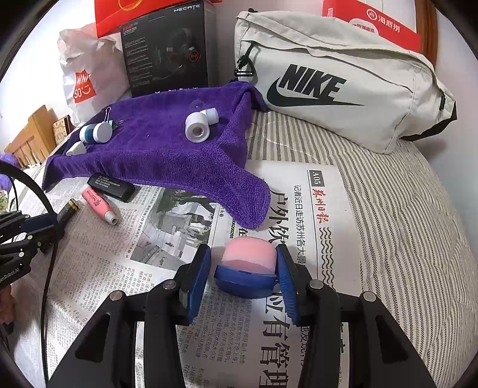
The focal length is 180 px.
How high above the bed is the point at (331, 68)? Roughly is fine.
101 mm

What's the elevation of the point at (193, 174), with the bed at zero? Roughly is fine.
20 mm

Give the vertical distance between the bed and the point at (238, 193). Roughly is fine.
22 mm

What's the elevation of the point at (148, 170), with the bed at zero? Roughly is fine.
20 mm

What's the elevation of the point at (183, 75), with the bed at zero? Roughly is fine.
58 mm

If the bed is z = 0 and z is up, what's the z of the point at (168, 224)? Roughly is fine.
0 mm

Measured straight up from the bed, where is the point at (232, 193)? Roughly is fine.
20 mm

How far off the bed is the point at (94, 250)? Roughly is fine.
0 mm

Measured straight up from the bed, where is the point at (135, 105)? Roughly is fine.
25 mm

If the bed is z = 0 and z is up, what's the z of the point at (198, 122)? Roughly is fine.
32 mm

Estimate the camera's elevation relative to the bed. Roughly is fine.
119 mm

